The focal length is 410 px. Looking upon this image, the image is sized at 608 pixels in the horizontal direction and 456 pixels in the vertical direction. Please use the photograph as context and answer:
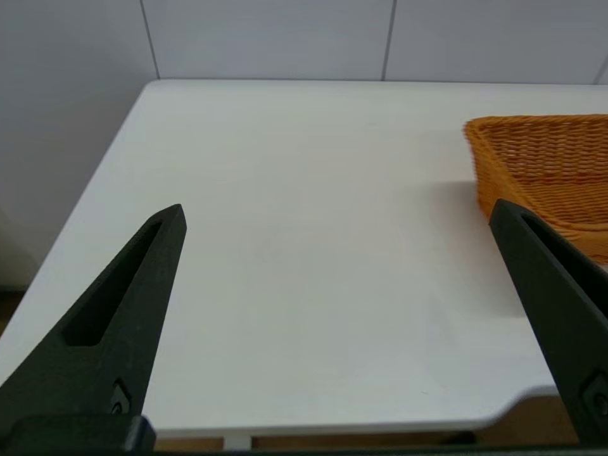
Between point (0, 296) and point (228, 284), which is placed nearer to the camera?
point (228, 284)

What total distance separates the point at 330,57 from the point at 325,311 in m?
0.490

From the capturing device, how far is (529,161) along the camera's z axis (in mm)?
489

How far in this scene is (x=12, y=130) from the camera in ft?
2.533

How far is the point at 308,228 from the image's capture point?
1.474 feet

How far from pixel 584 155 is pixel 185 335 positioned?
1.650 feet

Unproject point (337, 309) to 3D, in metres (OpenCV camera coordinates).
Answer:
(0.031, 0.075, 0.374)

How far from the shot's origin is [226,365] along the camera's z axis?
1.084 ft

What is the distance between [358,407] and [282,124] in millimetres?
419

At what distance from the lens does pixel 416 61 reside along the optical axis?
710 mm

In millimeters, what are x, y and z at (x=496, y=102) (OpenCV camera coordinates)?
(331, -216, 692)

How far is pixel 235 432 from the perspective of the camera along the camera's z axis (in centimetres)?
29.6

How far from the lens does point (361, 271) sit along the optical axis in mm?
408

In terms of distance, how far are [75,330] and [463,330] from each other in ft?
1.147

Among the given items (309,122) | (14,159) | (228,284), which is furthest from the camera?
(14,159)

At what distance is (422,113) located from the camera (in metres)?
0.650

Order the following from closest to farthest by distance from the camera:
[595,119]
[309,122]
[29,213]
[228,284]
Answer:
[228,284], [595,119], [309,122], [29,213]

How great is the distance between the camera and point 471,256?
430 millimetres

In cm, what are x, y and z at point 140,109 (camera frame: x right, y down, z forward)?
(-24.5, -17.7, 61.7)

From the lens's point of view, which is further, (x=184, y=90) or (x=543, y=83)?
(x=543, y=83)

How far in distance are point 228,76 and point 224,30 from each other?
0.076 m

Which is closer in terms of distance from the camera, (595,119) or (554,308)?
(554,308)

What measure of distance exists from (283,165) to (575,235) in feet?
1.089
